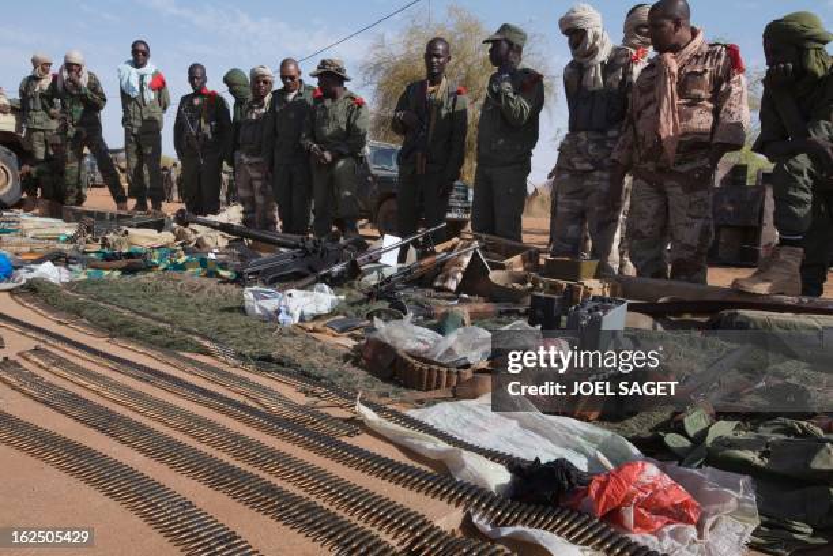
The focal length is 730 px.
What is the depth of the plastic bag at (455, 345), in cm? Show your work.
Endpoints: (427, 353), (491, 352)
True size ≈ 35.4 cm
Apparent size = sqrt((491 - 427)^2 + (353 - 352)^2) = 64 px
Depth = focal length * true size / apparent size = 730 * 35.4 / 64 = 403.8 cm
